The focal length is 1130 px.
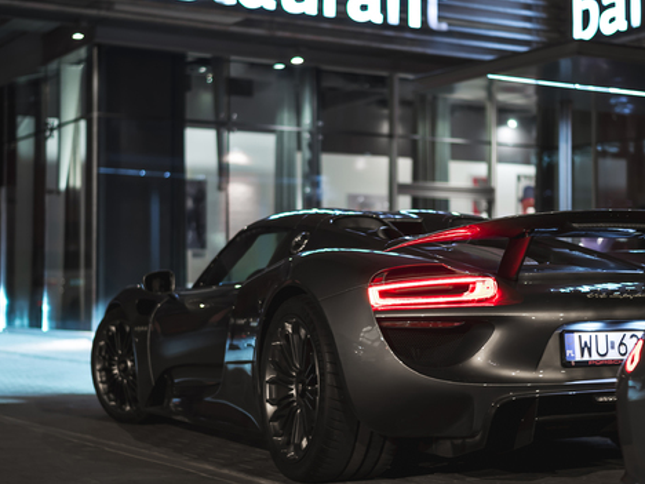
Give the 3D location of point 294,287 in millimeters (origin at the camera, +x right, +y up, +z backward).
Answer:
(-129, -207, -5160)

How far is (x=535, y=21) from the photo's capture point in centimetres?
2114

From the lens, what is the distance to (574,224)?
4494 millimetres

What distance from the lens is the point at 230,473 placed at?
5409 mm

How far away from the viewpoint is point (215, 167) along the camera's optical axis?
64.6 ft

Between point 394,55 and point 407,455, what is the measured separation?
15.6 m

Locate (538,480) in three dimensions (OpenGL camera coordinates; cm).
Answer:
(97, -107, -503)

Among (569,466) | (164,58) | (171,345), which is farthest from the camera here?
(164,58)

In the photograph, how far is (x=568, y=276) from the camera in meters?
4.86

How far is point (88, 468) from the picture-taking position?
566cm

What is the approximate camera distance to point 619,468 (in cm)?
533

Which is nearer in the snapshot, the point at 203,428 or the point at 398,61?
the point at 203,428

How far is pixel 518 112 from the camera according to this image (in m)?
22.1

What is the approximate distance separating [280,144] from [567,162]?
6.15 m

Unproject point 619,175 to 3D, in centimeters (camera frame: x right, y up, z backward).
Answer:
(515, 115, -1949)

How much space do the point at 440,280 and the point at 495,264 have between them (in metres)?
0.57

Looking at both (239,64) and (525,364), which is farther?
(239,64)

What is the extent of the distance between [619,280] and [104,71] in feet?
49.9

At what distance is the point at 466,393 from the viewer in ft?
14.7

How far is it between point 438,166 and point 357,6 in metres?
3.75

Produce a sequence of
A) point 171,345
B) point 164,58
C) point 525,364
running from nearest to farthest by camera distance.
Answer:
point 525,364
point 171,345
point 164,58

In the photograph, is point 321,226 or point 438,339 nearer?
point 438,339

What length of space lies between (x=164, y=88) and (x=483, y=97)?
218 inches
